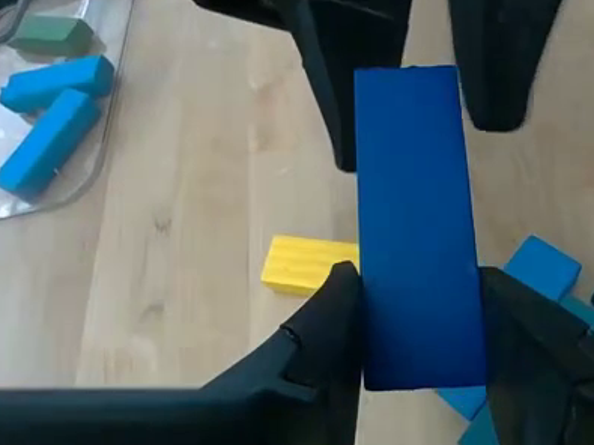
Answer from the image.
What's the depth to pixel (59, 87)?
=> About 13.8 inches
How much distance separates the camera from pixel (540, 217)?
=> About 8.2 inches
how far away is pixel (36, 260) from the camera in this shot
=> About 12.1 inches
